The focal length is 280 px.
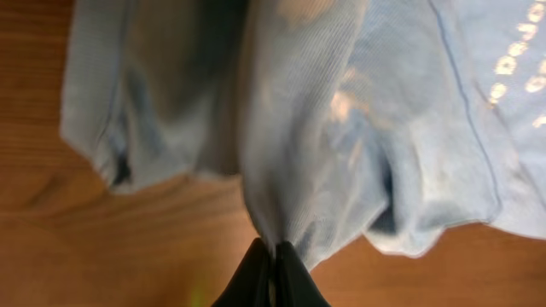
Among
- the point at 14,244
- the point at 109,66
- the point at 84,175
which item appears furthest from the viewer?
the point at 14,244

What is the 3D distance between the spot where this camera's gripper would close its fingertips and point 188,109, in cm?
6.5

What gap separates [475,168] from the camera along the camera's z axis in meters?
0.150

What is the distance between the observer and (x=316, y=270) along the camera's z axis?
0.203 metres

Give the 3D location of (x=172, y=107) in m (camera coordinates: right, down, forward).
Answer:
(-0.041, -0.019, 0.113)

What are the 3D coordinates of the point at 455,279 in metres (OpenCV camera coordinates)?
(0.157, 0.108, 0.236)

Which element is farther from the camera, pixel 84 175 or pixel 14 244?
pixel 14 244

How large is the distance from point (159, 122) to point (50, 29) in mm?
47

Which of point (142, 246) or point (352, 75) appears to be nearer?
point (352, 75)

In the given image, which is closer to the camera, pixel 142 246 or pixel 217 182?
pixel 217 182

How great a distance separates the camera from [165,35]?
100 millimetres

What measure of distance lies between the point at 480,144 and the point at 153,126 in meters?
0.159

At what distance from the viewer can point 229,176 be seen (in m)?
0.140

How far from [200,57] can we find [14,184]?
112 millimetres

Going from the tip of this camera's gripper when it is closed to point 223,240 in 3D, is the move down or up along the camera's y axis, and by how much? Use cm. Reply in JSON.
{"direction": "down", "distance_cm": 2.0}

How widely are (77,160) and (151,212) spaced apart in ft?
0.148

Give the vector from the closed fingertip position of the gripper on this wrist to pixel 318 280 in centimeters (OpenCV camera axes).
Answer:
(3.5, 6.3, 11.7)

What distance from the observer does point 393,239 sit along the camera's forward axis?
6.39 inches

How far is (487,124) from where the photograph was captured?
137 mm

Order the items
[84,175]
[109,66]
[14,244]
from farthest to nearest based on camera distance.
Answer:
1. [14,244]
2. [84,175]
3. [109,66]

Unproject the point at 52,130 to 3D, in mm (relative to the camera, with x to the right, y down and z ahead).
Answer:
(-95, -10, 118)

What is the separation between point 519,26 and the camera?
0.112 m

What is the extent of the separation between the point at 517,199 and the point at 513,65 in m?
0.084

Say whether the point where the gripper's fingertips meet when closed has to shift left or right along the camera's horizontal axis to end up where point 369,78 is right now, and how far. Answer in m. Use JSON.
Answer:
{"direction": "right", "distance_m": 0.041}

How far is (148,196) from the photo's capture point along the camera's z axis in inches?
5.71

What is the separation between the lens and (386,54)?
0.362ft

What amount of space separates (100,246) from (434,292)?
0.271 metres
